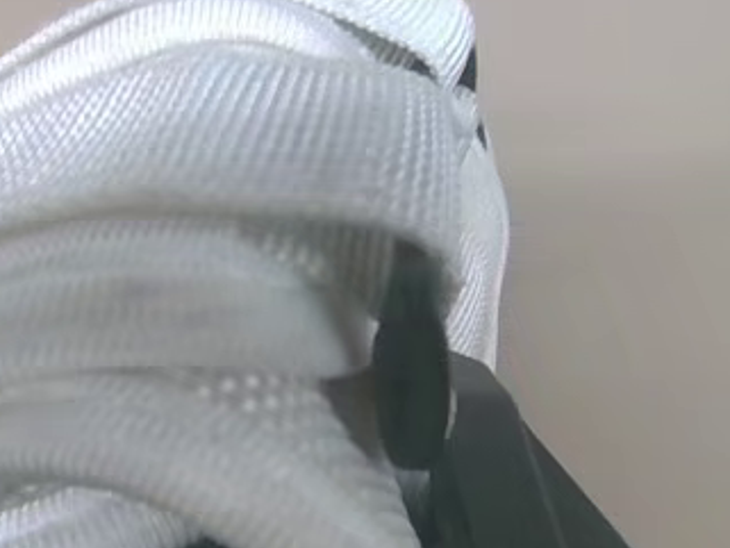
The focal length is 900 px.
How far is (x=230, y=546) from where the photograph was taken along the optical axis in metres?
0.058

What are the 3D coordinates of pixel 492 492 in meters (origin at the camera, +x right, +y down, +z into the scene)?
(0.009, 0.016, 0.064)

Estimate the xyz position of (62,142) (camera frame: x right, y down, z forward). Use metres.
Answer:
(-0.023, -0.010, 0.067)

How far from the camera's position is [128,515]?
0.195 ft

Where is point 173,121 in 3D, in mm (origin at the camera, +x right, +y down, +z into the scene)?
(-14, -11, 66)

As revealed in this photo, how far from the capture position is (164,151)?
6.4 cm

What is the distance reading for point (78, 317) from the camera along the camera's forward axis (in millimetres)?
64

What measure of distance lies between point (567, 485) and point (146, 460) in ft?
0.104

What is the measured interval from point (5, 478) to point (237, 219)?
2.5 centimetres

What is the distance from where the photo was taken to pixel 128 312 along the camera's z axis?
2.48 inches

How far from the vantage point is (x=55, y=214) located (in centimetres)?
6.6

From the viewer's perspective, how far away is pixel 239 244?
0.210 feet

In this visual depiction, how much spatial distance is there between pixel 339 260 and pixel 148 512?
0.022m

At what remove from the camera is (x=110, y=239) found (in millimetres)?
65

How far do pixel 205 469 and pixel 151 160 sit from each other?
0.023 meters

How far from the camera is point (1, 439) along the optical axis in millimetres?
63
